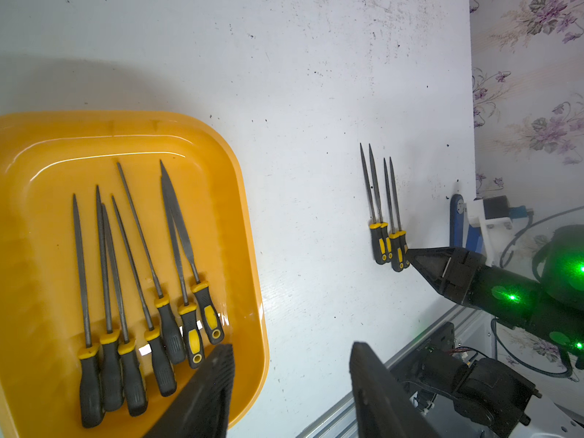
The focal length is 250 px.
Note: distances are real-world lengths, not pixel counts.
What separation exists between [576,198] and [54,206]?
2.676 ft

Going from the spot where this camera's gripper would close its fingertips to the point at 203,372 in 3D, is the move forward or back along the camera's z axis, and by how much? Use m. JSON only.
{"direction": "back", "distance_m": 0.019}

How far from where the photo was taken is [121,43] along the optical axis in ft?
0.690

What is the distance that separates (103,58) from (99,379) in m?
0.251

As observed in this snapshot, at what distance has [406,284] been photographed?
444 mm

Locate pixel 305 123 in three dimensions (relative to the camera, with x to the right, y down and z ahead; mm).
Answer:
(17, -114, 309)

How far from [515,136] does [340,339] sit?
1.886 ft

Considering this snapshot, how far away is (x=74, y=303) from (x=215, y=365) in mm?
199

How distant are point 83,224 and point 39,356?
3.63 inches

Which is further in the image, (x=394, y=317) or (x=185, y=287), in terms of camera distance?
(x=394, y=317)

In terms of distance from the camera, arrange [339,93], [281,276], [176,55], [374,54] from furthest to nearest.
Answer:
[374,54], [339,93], [281,276], [176,55]

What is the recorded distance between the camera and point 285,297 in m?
0.314

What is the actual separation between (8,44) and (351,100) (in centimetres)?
33.9

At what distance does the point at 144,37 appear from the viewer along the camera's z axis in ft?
0.714

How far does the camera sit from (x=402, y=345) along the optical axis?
1.478ft

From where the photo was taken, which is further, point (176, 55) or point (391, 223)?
point (391, 223)

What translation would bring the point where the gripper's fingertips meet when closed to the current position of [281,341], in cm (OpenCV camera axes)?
(-1.4, 9.7, 22.0)

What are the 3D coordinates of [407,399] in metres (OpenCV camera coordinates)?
(0.032, 0.046, 0.067)

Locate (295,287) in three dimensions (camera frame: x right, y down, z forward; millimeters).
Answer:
(4, 83, 320)

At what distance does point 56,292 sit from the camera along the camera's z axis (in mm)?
198

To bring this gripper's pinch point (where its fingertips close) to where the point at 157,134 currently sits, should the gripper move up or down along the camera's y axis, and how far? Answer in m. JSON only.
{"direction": "up", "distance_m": 0.115}

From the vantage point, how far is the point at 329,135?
330 millimetres

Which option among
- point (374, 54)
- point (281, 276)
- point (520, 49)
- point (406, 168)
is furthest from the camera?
point (520, 49)

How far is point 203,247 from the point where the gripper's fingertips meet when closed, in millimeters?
185

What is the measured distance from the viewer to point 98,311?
21.4cm

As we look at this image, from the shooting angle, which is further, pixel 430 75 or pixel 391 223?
pixel 430 75

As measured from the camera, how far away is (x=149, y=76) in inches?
8.74
